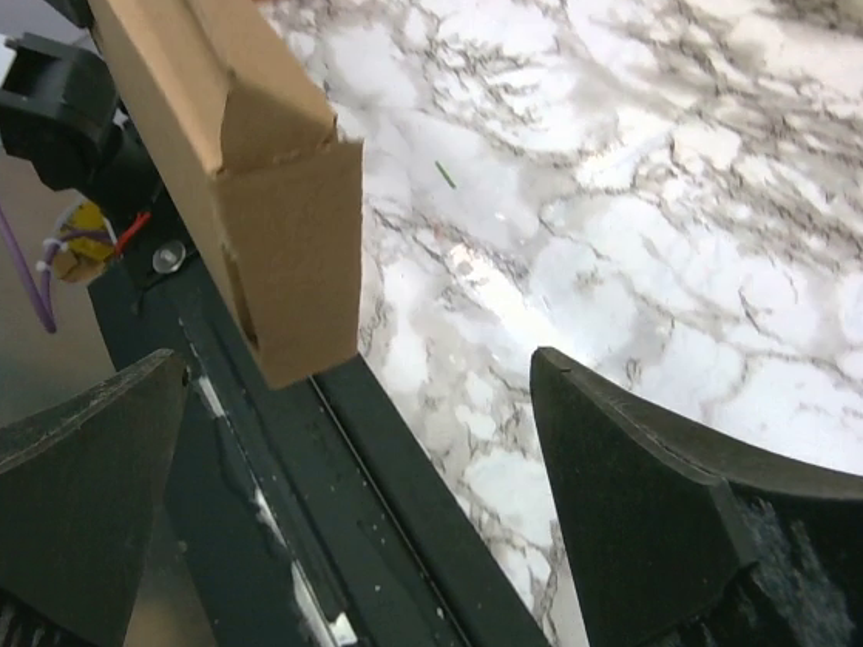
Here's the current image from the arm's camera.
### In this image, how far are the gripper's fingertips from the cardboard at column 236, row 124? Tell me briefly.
Roughly 0.074 metres.

